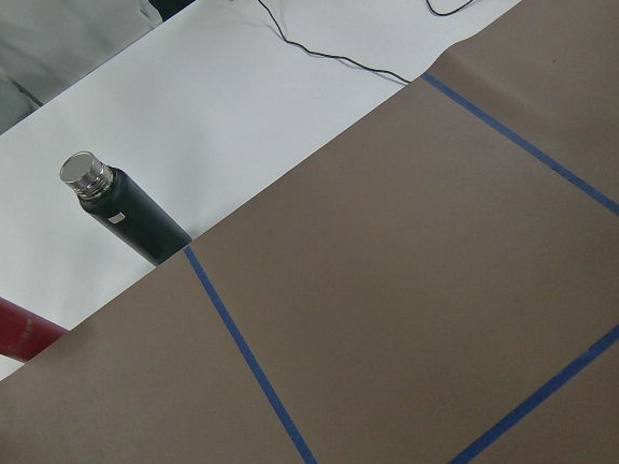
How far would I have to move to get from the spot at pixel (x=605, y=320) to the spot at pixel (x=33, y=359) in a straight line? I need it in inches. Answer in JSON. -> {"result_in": 25.9}
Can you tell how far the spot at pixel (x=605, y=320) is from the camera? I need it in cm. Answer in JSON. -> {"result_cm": 46.2}
